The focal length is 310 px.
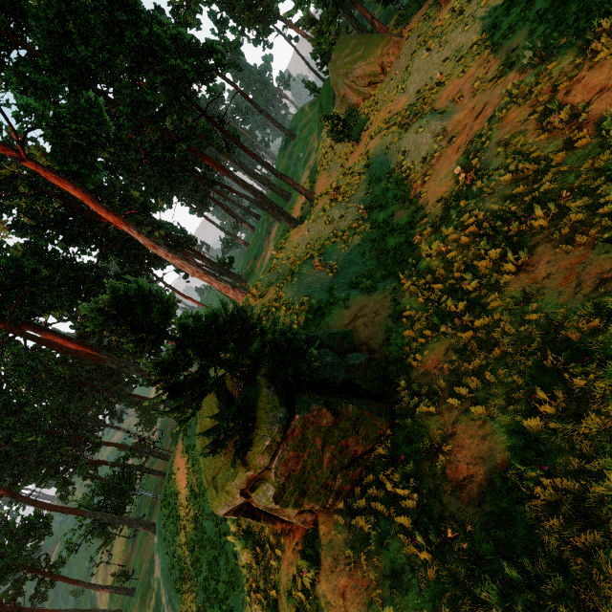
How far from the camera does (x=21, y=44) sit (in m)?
20.5

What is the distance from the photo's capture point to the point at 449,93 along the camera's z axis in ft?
50.3

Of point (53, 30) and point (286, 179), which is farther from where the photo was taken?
point (286, 179)

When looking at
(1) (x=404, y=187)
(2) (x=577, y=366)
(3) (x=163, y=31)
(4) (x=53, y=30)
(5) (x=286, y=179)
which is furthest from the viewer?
(5) (x=286, y=179)

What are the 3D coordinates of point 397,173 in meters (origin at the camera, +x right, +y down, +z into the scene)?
(4.91, -7.12, 16.45)

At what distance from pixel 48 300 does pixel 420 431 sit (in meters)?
31.5

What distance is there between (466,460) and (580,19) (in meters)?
12.7

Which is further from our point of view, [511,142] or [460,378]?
[511,142]

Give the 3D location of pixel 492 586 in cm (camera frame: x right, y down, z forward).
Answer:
(238, 357, 389)

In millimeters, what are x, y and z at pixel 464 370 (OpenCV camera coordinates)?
(3434, 1401, 6641)

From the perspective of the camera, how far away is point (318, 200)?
68.6ft

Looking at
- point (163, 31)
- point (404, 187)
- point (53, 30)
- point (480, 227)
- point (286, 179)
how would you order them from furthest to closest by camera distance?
point (286, 179) → point (163, 31) → point (53, 30) → point (404, 187) → point (480, 227)

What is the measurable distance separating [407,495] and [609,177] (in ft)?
25.1

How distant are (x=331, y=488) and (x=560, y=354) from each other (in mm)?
4881

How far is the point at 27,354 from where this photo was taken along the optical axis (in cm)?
2100

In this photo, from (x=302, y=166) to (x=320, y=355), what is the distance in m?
43.8

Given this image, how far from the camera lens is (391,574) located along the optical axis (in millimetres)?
5086

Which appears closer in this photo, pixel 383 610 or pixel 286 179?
pixel 383 610

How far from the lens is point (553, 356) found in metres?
5.30

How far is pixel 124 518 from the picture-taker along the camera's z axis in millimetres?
37281

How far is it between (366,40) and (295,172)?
2700cm

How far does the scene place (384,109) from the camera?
70.0 ft

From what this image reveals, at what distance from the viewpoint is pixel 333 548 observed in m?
5.99
